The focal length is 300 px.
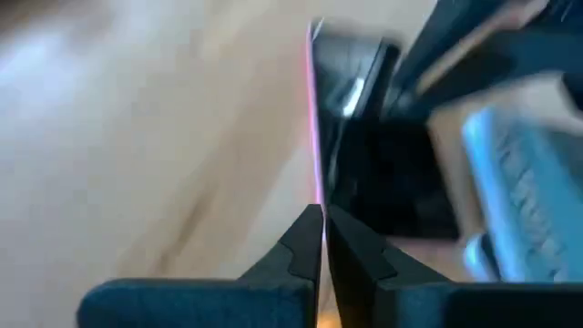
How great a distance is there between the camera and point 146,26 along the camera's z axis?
19.8cm

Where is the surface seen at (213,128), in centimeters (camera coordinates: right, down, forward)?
(-4.5, -2.1, 16.7)

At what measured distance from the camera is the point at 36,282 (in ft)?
0.371

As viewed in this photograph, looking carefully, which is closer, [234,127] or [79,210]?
[79,210]

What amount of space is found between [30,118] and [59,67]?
0.124 ft

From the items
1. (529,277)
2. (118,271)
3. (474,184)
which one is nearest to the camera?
(118,271)

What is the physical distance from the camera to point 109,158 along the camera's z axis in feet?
0.476

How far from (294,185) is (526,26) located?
0.135 meters

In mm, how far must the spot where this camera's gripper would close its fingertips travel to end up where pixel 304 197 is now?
47

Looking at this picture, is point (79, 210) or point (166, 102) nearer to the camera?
point (79, 210)

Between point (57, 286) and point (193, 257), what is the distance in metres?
0.051

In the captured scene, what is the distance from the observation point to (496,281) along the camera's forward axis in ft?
0.470

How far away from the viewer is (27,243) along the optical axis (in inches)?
4.70

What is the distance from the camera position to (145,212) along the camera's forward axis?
0.444ft

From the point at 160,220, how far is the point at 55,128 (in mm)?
75

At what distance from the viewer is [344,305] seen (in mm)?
77

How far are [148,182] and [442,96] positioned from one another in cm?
15.9

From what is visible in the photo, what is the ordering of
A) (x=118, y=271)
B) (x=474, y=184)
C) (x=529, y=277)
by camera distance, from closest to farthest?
(x=118, y=271) < (x=529, y=277) < (x=474, y=184)

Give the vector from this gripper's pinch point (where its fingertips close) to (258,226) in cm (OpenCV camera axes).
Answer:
(-2.7, 1.0, 3.3)

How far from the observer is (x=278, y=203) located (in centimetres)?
15.1

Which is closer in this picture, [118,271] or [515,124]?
[118,271]

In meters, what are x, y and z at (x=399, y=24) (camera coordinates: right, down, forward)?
(0.096, -0.129, 0.265)

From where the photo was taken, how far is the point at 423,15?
28.2 centimetres

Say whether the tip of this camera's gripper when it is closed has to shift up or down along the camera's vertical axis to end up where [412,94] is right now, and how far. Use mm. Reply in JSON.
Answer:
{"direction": "up", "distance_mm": 60}

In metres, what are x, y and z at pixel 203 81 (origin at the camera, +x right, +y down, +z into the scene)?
(-0.056, -0.053, 0.183)

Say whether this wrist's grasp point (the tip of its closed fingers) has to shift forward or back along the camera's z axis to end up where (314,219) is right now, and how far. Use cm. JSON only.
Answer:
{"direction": "back", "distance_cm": 2.0}

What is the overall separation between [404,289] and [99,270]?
0.124 metres
